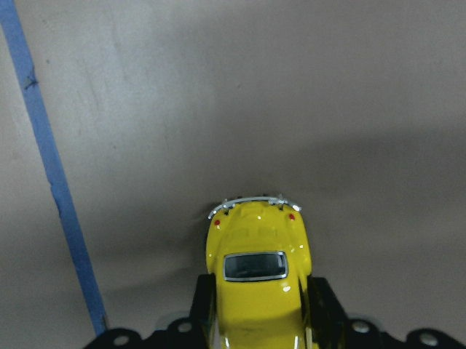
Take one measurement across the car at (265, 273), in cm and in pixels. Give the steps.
True size ~ 3.9 cm
Edge pixels: (215, 277), (311, 270)
Size in the image = sqrt((311 - 215)**2 + (277 - 270)**2) = 96 px
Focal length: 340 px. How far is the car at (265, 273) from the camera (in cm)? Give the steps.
Depth = focal length * true size / size in the image = 340 * 3.9 / 96 = 13.8 cm
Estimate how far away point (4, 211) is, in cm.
18.4
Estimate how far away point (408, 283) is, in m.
0.161
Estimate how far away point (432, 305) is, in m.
0.161
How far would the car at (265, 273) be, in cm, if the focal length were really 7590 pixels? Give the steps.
Depth = focal length * true size / size in the image = 7590 * 3.9 / 96 = 308.3 cm
